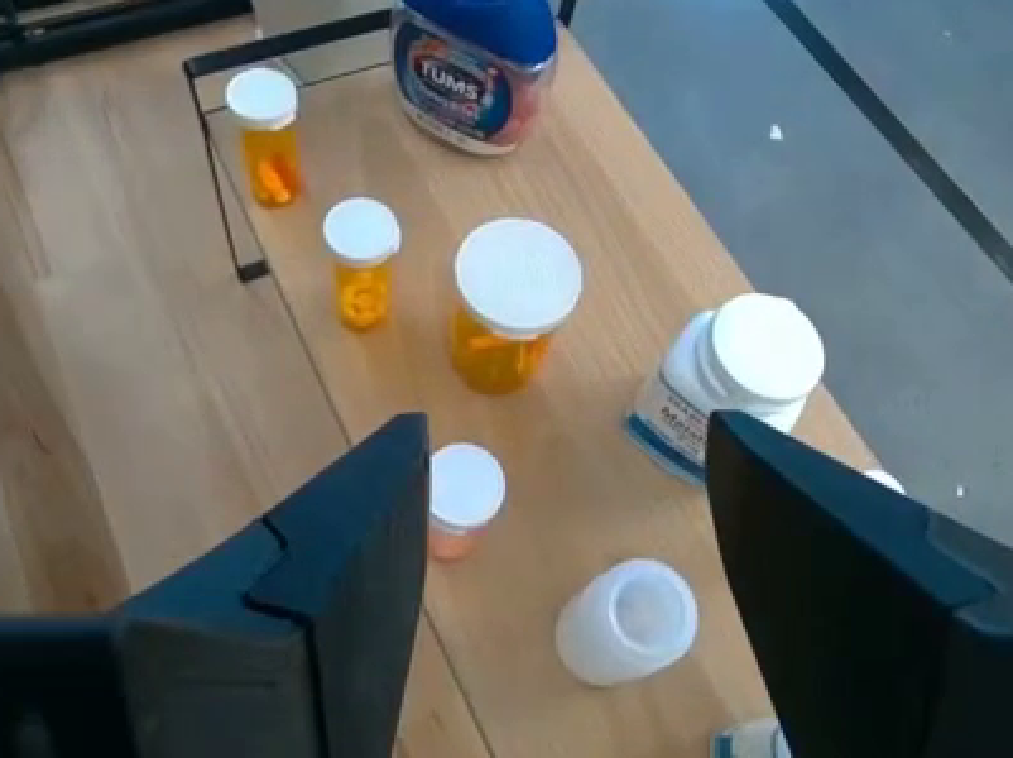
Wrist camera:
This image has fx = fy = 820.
the large white cap located at (766, 337) width = 38 mm
